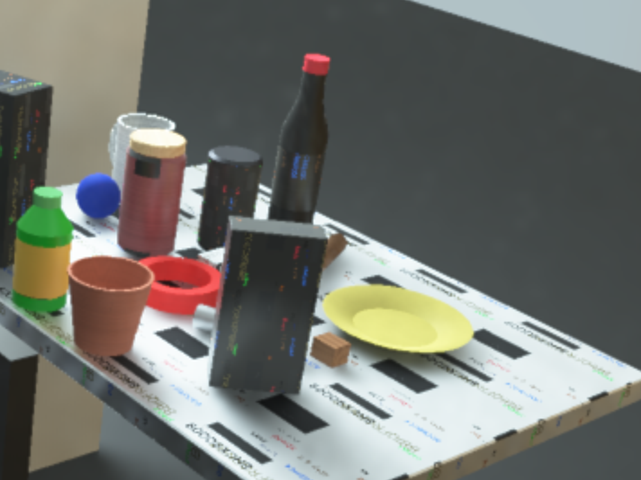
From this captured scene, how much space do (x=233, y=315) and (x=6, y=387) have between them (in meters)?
0.468

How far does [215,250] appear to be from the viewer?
146.0cm

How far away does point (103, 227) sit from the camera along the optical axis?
154.9 cm

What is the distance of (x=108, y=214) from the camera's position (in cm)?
156.1

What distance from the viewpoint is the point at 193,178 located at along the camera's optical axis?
5.815 ft

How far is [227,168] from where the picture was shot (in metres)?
1.482

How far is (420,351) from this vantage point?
1330 millimetres

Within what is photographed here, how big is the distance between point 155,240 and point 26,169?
18.3cm

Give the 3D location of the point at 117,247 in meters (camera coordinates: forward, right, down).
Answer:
(1.498, -0.243, 0.008)

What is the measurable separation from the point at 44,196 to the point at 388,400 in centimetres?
40.4

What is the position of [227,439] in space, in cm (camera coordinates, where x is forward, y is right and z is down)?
(112.9, -8.3, 18.1)

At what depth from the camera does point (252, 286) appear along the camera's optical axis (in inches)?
46.44

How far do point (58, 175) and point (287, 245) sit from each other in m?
0.843

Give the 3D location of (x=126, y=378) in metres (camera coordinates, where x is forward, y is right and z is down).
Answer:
(1.201, -0.186, 0.134)

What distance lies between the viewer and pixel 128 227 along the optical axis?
146.7 cm

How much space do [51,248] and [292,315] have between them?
0.271m

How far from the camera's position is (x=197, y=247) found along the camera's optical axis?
1.540 meters
